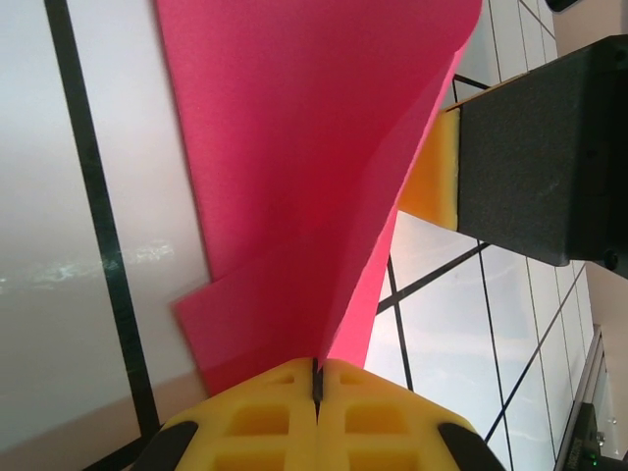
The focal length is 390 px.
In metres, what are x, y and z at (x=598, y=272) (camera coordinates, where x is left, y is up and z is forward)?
(-0.412, -0.050, 0.553)

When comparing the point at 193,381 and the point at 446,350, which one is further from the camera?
the point at 446,350

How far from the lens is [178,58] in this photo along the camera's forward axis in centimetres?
8.9

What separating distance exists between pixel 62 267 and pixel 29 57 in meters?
0.038

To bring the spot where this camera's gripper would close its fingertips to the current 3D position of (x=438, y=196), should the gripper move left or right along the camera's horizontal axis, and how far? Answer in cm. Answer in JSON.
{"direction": "right", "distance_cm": 3.6}

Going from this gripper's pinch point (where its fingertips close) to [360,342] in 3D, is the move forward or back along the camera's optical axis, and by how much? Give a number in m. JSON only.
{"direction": "forward", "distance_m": 0.037}

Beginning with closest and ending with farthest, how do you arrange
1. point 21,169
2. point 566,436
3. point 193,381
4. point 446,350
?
point 21,169 → point 193,381 → point 446,350 → point 566,436

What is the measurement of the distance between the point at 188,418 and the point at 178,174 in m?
0.052

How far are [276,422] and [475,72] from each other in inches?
9.98

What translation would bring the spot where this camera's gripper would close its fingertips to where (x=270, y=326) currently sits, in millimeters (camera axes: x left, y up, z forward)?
(12, 12, 4)

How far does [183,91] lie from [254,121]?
0.018 metres

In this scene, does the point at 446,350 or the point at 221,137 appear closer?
the point at 221,137

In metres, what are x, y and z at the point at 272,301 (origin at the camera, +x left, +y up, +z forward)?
(0.010, -0.016, 0.098)

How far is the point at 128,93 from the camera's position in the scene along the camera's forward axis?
8.1 centimetres

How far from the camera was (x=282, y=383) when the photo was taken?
80mm

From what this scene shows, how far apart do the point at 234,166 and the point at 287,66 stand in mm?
29

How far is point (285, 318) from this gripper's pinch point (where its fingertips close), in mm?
17

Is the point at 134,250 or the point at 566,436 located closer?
the point at 134,250

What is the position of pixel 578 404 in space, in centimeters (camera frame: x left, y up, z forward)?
(-28.1, -17.6, 40.5)

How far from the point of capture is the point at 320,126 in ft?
0.332

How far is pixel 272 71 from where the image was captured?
9.8 centimetres

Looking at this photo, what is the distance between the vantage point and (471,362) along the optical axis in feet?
0.668

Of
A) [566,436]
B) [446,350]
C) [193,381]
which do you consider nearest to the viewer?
[193,381]

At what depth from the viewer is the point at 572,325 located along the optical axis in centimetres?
42.2

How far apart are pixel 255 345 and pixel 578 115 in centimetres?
10.2

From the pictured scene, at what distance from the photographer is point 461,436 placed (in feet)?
0.198

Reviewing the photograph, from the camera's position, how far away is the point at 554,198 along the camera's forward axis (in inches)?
4.20
